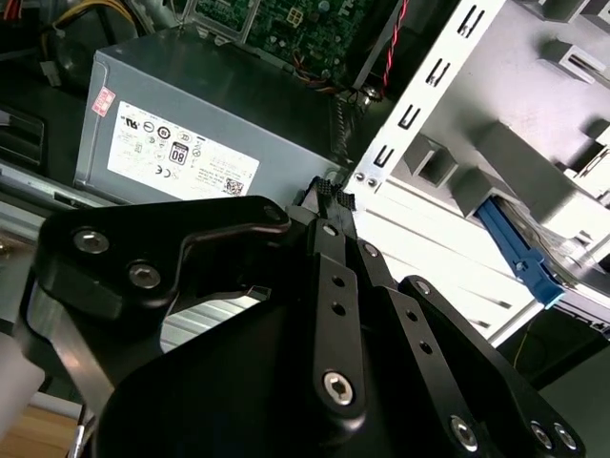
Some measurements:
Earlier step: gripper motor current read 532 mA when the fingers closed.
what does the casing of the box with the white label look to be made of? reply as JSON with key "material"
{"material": "metal"}
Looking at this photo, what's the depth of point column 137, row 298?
about 6.7 centimeters
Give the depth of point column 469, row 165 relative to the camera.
about 36.4 centimeters
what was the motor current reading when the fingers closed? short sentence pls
The motor current read 532 mA.
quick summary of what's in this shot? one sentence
A black multi-finger gripper is reaching into an open desktop computer case, next to a grey power supply with a white label and a blue plastic part on the right.
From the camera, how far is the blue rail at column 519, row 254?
about 28.1 centimeters
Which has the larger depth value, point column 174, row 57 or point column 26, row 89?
point column 26, row 89
